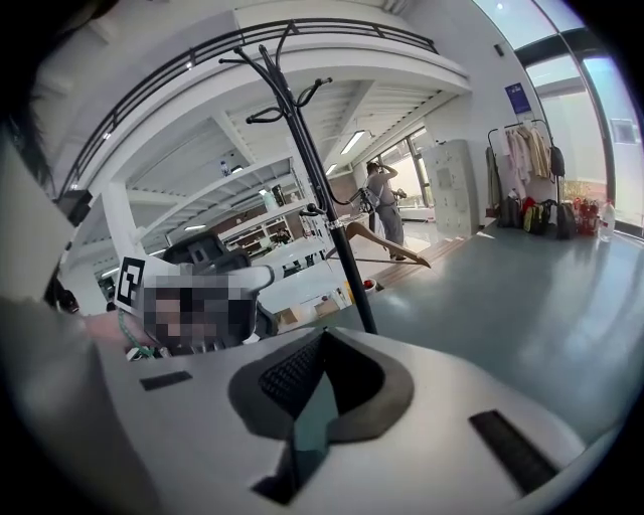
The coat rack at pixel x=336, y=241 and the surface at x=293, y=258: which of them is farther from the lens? surface at x=293, y=258
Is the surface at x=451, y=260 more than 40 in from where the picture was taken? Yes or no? yes
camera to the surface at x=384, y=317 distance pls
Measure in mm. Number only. 1264
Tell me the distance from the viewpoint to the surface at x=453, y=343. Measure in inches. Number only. 29.6
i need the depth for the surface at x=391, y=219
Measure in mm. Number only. 2276
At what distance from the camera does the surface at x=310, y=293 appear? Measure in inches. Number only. 60.4
